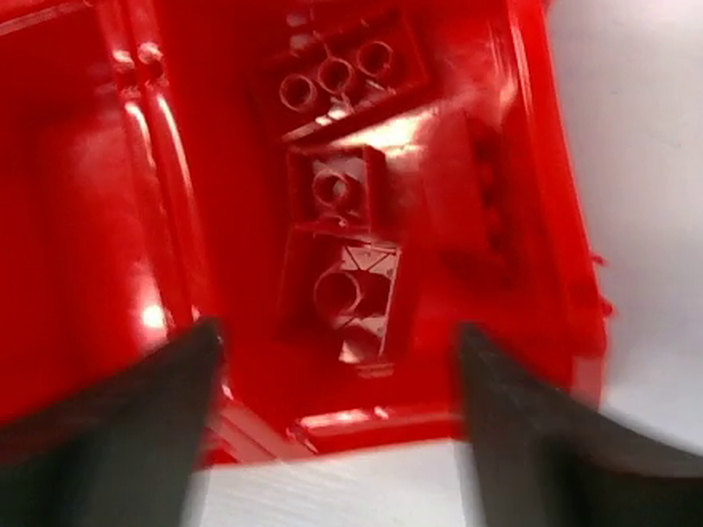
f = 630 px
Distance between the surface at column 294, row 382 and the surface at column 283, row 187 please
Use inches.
2.9 inches
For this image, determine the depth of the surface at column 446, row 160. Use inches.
9.1 inches
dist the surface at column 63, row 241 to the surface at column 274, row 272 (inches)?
4.7 inches
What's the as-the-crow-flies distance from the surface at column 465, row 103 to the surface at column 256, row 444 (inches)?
5.7 inches
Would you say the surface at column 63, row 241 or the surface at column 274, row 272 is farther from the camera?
the surface at column 63, row 241
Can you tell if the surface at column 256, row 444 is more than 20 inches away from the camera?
no
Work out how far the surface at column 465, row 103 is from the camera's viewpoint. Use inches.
9.3 inches
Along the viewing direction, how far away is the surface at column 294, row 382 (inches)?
9.1 inches
